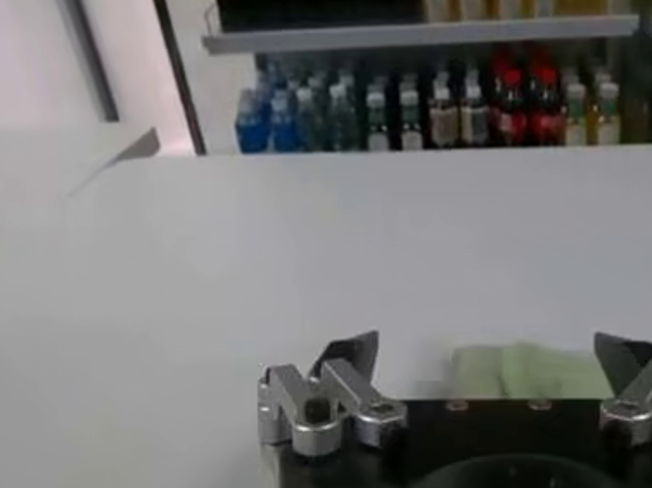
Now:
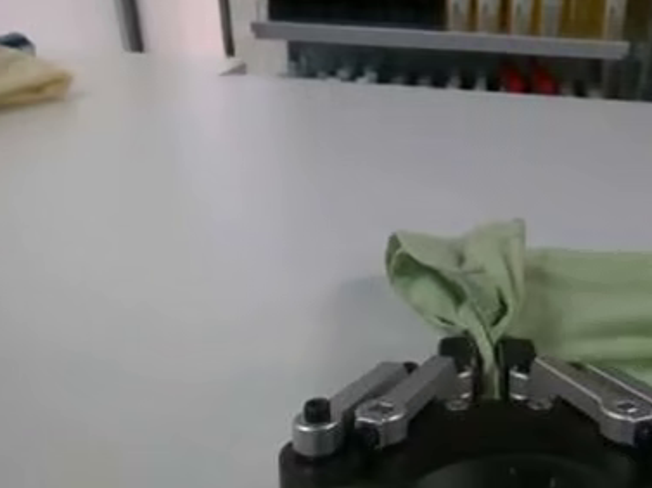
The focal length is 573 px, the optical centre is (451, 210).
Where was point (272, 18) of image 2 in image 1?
[225, 29]
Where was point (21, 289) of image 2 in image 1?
out of view
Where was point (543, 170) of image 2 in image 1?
[568, 325]
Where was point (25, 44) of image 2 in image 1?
out of view
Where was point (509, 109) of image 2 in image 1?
[505, 181]
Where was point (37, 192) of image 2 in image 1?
out of view
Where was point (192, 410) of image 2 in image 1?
out of view
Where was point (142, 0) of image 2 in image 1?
[95, 16]
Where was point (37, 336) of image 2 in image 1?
out of view
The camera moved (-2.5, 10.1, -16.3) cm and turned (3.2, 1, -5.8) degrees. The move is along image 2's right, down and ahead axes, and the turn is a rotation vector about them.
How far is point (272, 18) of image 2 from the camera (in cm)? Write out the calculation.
Same point in image 1: (225, 29)
Lens distortion: small
With the camera's turn undone = (225, 29) rotated by (-3.2, -1, 5.8) degrees = (235, 40)
Shift in x = 235 - 272 = -37 px
Pixels from centre = 235 - 451 = -216 px
Depth = (focal length * move right - pixels from centre * move ahead) / shift = (573 * (-2.5) - (-216) * (-16.3)) / (-37) = (-1432.5 - 3520.8) / (-37) = -4953.3 / (-37) = 133.9 cm
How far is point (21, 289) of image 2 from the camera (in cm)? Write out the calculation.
Same point in image 1: out of view, so can't triangulate
Depth by eye: about 26.3 cm
